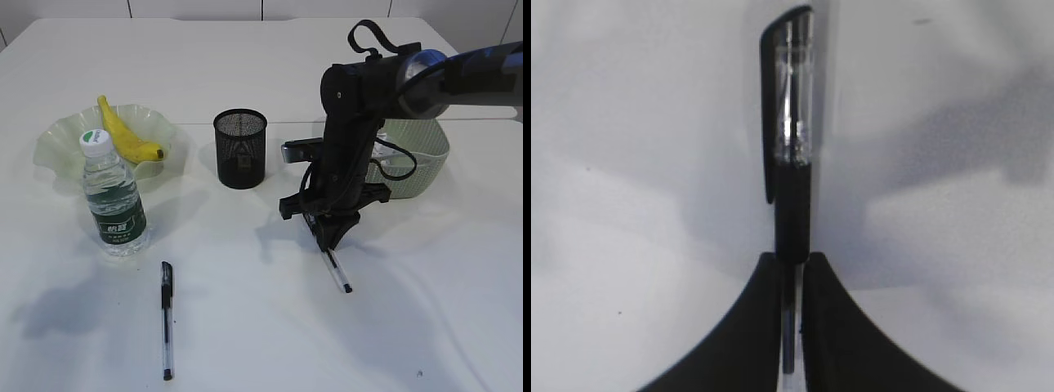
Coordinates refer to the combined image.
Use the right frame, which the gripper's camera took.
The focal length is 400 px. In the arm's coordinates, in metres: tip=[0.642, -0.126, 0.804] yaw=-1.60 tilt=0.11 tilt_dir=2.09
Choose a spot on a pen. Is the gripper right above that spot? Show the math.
Pen: pixel (794, 156)
Where the gripper would land: (791, 257)
Gap right in the picture ≈ 0.001 m
Gap up in the picture ≈ 0.037 m
Picture right, in the arm's axes = (cos(yaw), sin(yaw)) = (cos(-1.60), sin(-1.60)) = (-0.029, -1.000)
Picture up, in the arm's axes = (-sin(yaw), cos(yaw)) = (1.000, -0.029)
Move = gap right × picture right + gap up × picture up = 0.001 × (-0.029, -1.000) + 0.037 × (1.000, -0.029) = (0.037, -0.002) m
New position = tip + move = (0.642, -0.126) + (0.037, -0.002) = (0.679, -0.128) m
Length of the move = √(0.037² + (-0.002)²) = 0.037 m
Lined up (within 0.02 m)? 0.037 ≥ 0.02, so no
